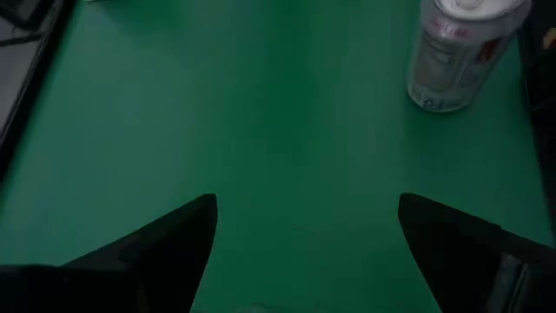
The silver can at (452,52) lies to the gripper's right.
Along the gripper's pointing direction, the silver can at (452,52) lies ahead of the fingertips by 12.0 cm.
In image space, the end effector points at the silver can at (452,52) after moving up.
